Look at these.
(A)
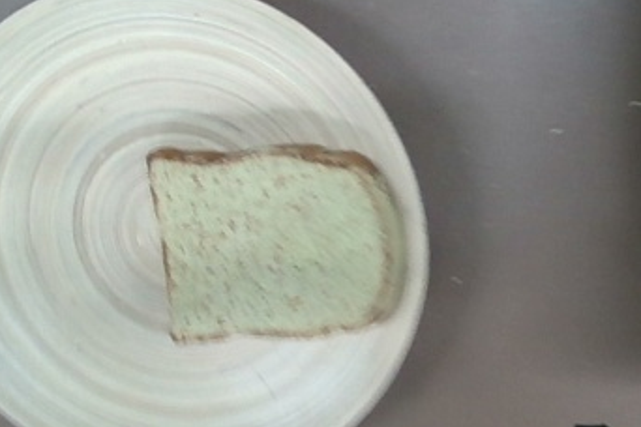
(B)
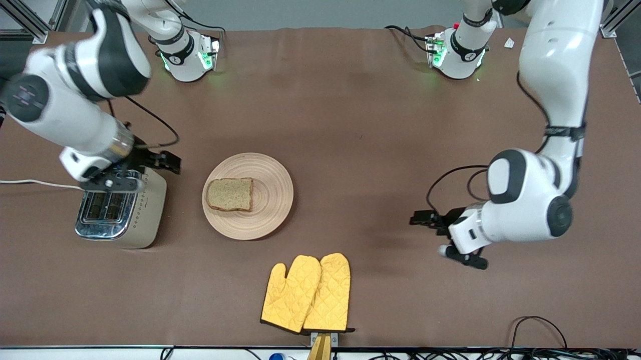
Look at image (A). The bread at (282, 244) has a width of 14.6 centimetres.
